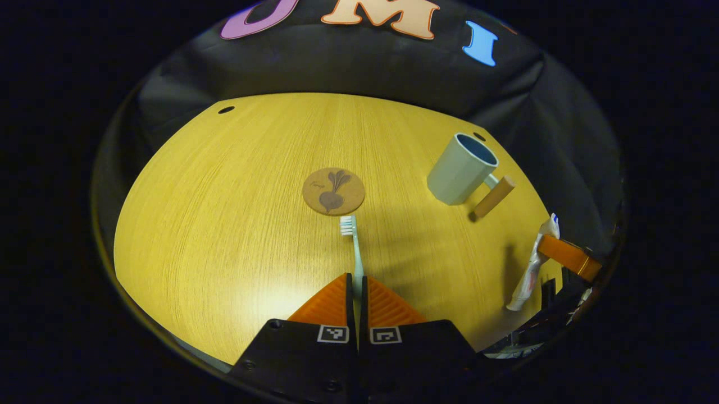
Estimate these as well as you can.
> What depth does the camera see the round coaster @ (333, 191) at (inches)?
9.3
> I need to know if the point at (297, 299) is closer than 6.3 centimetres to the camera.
No.
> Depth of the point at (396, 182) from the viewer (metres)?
0.270
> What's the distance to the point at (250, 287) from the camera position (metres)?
0.144
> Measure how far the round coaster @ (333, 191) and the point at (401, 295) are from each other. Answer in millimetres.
167
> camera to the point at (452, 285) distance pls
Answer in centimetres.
18.0
